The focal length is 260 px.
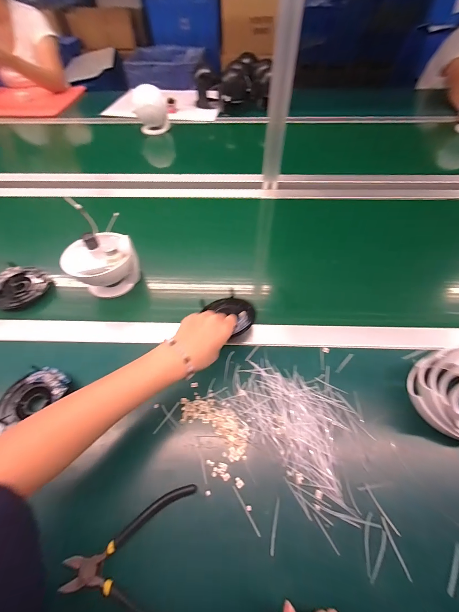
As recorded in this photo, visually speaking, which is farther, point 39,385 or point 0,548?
point 39,385

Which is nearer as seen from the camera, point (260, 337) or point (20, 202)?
point (260, 337)

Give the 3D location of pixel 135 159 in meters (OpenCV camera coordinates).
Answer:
(-0.648, -1.010, 1.754)

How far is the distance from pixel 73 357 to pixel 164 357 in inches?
14.66

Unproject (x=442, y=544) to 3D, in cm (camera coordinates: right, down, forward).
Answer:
(24.4, 27.2, 29.2)

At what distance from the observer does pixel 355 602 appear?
26.4cm

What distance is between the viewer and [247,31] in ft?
5.914

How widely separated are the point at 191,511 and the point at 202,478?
1.35 inches

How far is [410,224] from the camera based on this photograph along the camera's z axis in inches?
26.26

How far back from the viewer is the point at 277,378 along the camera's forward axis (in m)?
0.396

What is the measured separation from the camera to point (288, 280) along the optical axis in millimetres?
1003

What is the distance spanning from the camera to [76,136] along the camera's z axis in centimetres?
149.8

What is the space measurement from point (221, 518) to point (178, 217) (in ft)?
2.115

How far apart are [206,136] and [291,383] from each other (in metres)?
1.171

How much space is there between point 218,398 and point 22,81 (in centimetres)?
192.5

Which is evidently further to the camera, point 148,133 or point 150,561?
point 148,133

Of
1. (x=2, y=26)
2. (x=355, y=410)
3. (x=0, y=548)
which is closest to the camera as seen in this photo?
(x=0, y=548)

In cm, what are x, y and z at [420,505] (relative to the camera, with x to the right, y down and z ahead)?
(23.2, 24.3, 31.1)

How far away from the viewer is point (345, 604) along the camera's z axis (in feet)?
0.860

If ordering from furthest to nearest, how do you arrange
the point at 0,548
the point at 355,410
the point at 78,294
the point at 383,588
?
the point at 78,294 > the point at 355,410 > the point at 383,588 > the point at 0,548

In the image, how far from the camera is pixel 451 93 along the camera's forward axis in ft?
3.786

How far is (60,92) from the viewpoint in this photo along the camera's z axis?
1.268m

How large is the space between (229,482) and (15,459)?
0.753 ft
